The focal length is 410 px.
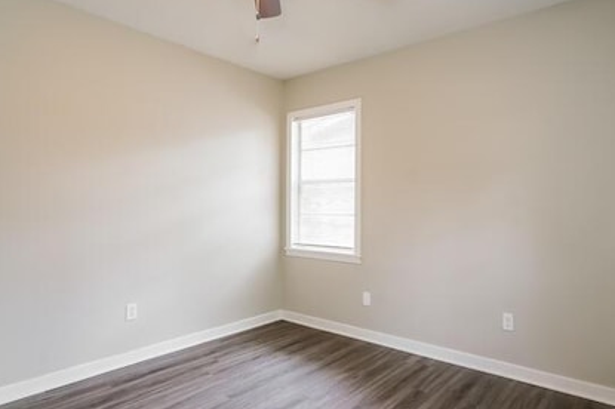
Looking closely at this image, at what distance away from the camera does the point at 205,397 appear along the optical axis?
2.77 m

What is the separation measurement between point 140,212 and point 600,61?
138 inches

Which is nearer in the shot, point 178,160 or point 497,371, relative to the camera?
point 497,371

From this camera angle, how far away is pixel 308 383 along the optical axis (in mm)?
2955

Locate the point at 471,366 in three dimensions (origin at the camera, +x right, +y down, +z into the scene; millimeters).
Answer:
(1279, 1253, 3159)

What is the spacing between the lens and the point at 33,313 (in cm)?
285

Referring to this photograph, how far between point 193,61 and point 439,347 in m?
3.26

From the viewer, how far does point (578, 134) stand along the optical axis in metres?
2.68

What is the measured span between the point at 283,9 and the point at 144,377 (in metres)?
2.85

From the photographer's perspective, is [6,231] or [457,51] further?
[457,51]

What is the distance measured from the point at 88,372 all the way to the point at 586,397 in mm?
3439

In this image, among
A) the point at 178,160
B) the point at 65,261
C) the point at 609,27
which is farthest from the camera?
the point at 178,160

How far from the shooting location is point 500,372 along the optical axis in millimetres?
3017

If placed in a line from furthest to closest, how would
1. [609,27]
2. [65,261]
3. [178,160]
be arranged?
[178,160]
[65,261]
[609,27]

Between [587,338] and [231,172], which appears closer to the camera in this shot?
[587,338]

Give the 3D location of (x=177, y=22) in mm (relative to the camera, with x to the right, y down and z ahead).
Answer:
(-1000, -1404, 3185)

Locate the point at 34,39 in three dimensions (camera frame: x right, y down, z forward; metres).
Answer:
(-1.82, -1.11, 2.82)

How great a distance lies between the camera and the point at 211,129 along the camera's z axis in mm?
3883

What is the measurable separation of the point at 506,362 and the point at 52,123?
3.66m

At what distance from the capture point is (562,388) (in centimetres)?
274

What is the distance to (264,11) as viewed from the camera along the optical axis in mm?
2291

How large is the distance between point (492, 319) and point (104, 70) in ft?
11.5

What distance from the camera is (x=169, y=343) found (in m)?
3.58
